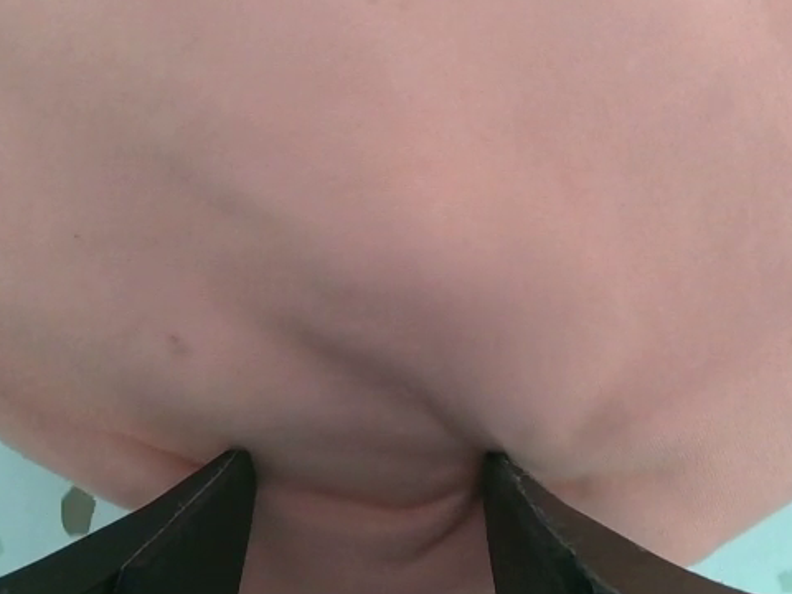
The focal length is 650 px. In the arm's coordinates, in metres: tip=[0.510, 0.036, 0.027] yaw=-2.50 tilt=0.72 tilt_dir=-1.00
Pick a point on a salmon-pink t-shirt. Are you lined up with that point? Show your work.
Salmon-pink t-shirt: at (391, 207)
Spot straight below the gripper: (366, 463)
Offset right in the picture ≈ 0.005 m
Offset up in the picture ≈ 0.059 m
Picture right, in the arm's axes = (cos(yaw), sin(yaw)) = (cos(-2.50), sin(-2.50)) = (-0.801, -0.598)
Picture up, in the arm's axes = (-sin(yaw), cos(yaw)) = (0.598, -0.801)
Move = offset right · picture right + offset up · picture up = 0.005 · (-0.801, -0.598) + 0.059 · (0.598, -0.801) = (0.031, -0.050) m
New position = tip + move = (0.510, 0.036) + (0.031, -0.050) = (0.541, -0.014) m
Length of the move = √(0.031² + (-0.050)²) = 0.059 m
Lined up (within 0.02 m)? 0.059 ≥ 0.02, so no
